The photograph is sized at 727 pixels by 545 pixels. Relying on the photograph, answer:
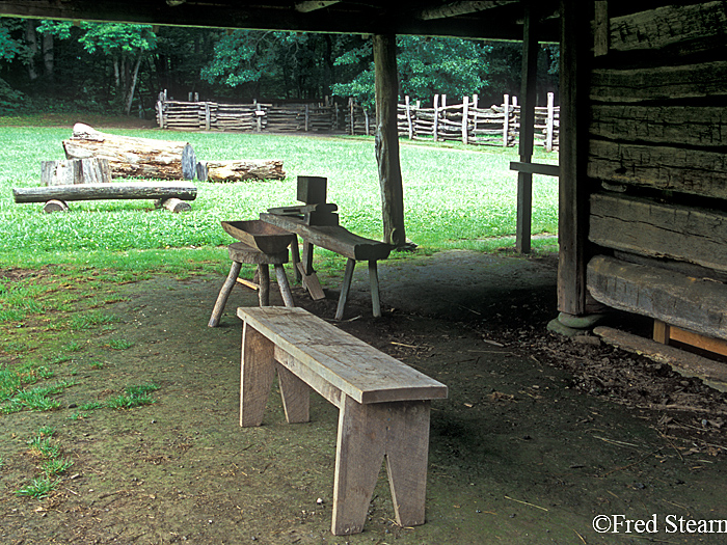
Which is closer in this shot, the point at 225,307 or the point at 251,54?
the point at 225,307

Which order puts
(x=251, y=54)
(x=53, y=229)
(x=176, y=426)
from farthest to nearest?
1. (x=251, y=54)
2. (x=53, y=229)
3. (x=176, y=426)

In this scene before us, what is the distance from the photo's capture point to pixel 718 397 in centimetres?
436

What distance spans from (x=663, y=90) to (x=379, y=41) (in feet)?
15.4

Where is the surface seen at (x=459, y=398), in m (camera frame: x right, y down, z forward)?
(0.61, 0.80, 4.46)

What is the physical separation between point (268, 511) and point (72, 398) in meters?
1.92

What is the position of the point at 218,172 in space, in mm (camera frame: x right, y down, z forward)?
(-3306, -2275, 16041)

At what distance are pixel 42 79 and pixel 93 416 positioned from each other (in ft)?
123

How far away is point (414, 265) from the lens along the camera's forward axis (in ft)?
27.8

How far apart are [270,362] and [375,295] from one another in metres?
2.39

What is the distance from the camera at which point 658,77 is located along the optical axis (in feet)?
15.6

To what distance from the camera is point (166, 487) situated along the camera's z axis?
10.7ft

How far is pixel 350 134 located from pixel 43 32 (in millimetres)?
17148

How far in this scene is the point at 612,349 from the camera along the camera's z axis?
5338 mm

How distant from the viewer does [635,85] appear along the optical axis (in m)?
4.95

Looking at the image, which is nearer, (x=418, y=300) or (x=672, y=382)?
(x=672, y=382)

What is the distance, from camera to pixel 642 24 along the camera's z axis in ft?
15.7

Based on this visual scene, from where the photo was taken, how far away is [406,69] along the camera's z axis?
117 feet

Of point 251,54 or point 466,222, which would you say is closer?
point 466,222

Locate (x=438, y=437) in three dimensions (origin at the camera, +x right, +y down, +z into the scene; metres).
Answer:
(0.42, 0.92, 3.89)

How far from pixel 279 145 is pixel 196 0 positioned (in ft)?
62.9

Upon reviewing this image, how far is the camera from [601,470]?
3503 millimetres

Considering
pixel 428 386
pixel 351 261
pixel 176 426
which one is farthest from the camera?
pixel 351 261
